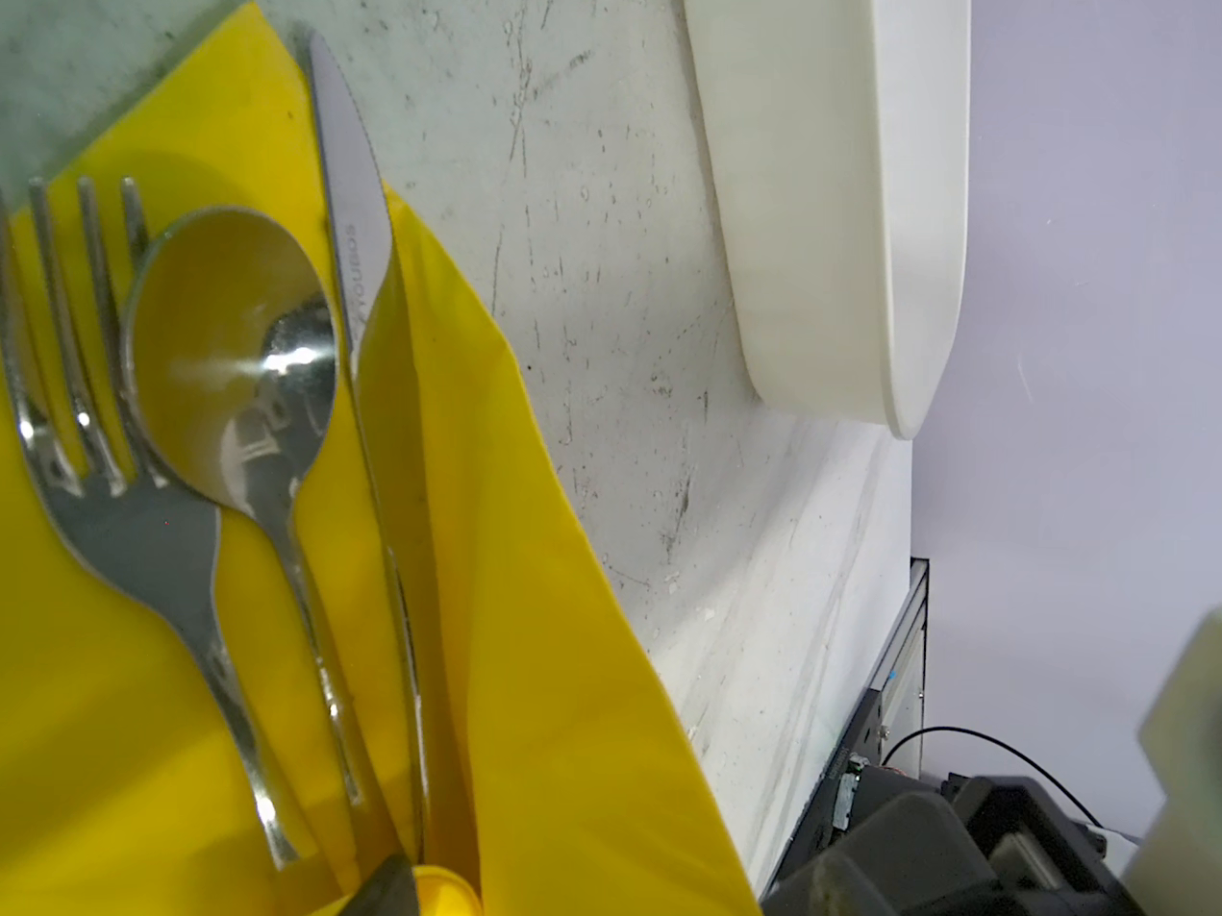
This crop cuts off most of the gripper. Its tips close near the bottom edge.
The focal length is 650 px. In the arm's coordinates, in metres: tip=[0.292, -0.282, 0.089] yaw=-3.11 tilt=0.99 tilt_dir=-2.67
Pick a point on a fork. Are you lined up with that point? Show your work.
Fork: at (135, 526)
Going straight down, the gripper lands at: (339, 765)
Gap right in the picture ≈ -0.032 m
Gap up in the picture ≈ 0.050 m
Picture right, in the arm's axes = (cos(yaw), sin(yaw)) = (cos(-3.11), sin(-3.11)) = (-1.000, -0.032)
Picture up, in the arm's axes = (-sin(yaw), cos(yaw)) = (0.032, -1.000)
Move = gap right * picture right + gap up * picture up = -0.032 * (-1.000, -0.032) + 0.050 * (0.032, -1.000) = (0.034, -0.049) m
Goal = tip + move = (0.292, -0.282) + (0.034, -0.049) = (0.326, -0.331) m
Length of the move = sqrt(0.034^2 + (-0.049)^2) = 0.060 m
Lined up (within 0.02 m)? 0.060 >= 0.02, so no
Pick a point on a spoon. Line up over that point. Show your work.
Spoon: at (231, 342)
Going straight down, the gripper lands at: (339, 765)
Gap right in the picture ≈ -0.022 m
Gap up in the picture ≈ 0.077 m
Picture right, in the arm's axes = (cos(yaw), sin(yaw)) = (cos(-3.11), sin(-3.11)) = (-1.000, -0.032)
Picture up, in the arm's axes = (-sin(yaw), cos(yaw)) = (0.032, -1.000)
Move = gap right * picture right + gap up * picture up = -0.022 * (-1.000, -0.032) + 0.077 * (0.032, -1.000) = (0.024, -0.076) m
Goal = tip + move = (0.292, -0.282) + (0.024, -0.076) = (0.316, -0.358) m
Length of the move = sqrt(0.024^2 + (-0.076)^2) = 0.080 m
Lined up before the move (within 0.02 m)? 0.080 >= 0.02, so no
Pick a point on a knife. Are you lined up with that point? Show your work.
Knife: at (372, 306)
Going straight down, the gripper lands at: (339, 765)
Gap right in the picture ≈ 0.011 m
Gap up in the picture ≈ 0.089 m
Picture right, in the arm's axes = (cos(yaw), sin(yaw)) = (cos(-3.11), sin(-3.11)) = (-1.000, -0.032)
Picture up, in the arm's axes = (-sin(yaw), cos(yaw)) = (0.032, -1.000)
Move = gap right * picture right + gap up * picture up = 0.011 * (-1.000, -0.032) + 0.089 * (0.032, -1.000) = (-0.008, -0.089) m
Goal = tip + move = (0.292, -0.282) + (-0.008, -0.089) = (0.284, -0.371) m
Length of the move = sqrt((-0.008)^2 + (-0.089)^2) = 0.089 m
Lined up (within 0.02 m)? 0.089 >= 0.02, so no
